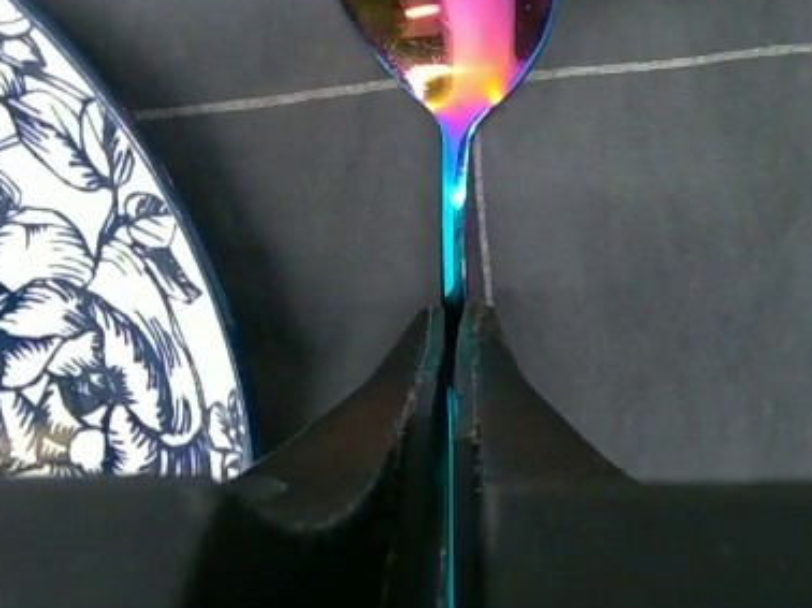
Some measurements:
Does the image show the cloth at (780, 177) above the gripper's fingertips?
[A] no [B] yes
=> B
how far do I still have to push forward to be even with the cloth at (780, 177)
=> 2 cm
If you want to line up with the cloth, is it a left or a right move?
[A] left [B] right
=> B
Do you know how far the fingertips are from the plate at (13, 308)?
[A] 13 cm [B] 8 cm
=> B
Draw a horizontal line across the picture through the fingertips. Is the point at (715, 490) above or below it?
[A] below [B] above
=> A
